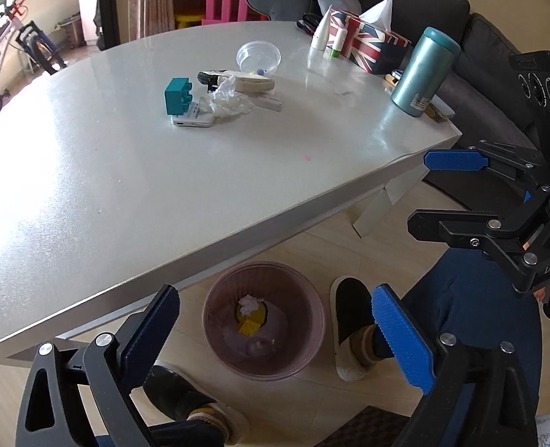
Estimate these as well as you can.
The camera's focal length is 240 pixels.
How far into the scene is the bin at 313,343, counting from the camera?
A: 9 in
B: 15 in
B
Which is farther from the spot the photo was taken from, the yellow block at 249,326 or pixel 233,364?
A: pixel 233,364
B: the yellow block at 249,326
B
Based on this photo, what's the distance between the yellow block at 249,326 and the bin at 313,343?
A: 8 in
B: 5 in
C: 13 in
A
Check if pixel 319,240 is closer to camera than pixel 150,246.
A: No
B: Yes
A
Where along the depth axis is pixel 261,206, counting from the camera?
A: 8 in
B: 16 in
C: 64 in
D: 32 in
A
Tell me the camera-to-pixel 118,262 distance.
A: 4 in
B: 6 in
B
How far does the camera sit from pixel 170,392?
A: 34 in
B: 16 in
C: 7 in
B
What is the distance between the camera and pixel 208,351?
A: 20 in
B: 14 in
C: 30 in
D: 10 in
A
